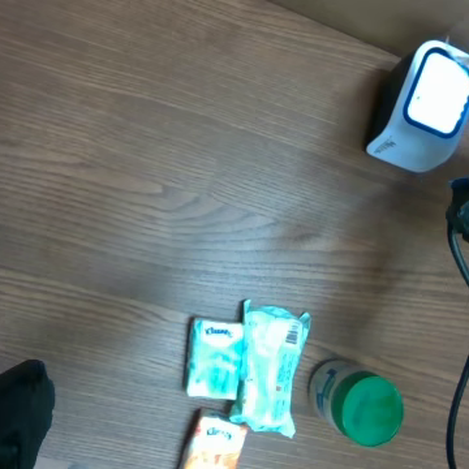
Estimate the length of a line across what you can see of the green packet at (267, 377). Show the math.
Real span ~ 12.4 cm
Opposite edges: (260, 430), (277, 308)
Span in pixels = sqrt((277 - 260)**2 + (430 - 308)**2) = 123 px
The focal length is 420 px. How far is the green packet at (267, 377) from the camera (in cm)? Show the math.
Depth = focal length * real span / span in pixels = 420 * 12.4 / 123 = 42.3 cm
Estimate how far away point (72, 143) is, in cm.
43.0
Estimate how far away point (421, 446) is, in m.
0.499
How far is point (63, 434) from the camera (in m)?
0.402
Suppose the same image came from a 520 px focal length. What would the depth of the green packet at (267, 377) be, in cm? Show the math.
Depth = focal length * real span / span in pixels = 520 * 12.4 / 123 = 52.4 cm
